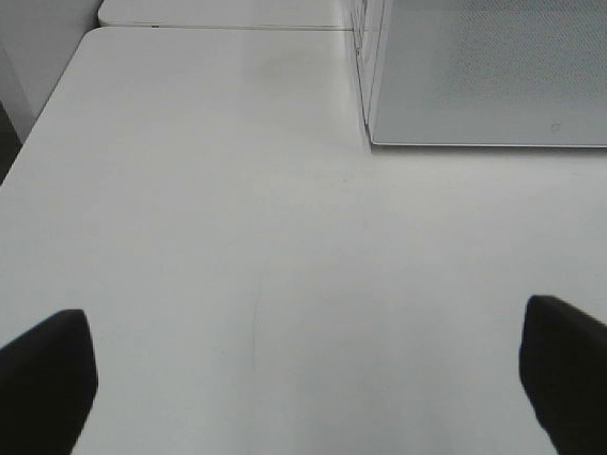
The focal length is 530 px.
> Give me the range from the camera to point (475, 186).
Point (475, 186) sits about 51.3 centimeters away.
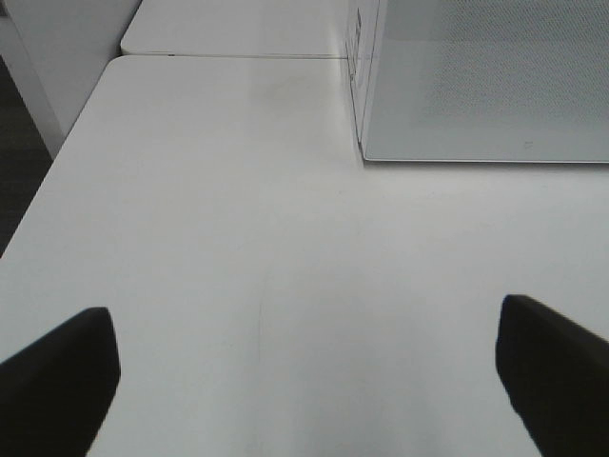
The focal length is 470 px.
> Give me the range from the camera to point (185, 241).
Point (185, 241) sits about 46.8 centimeters away.
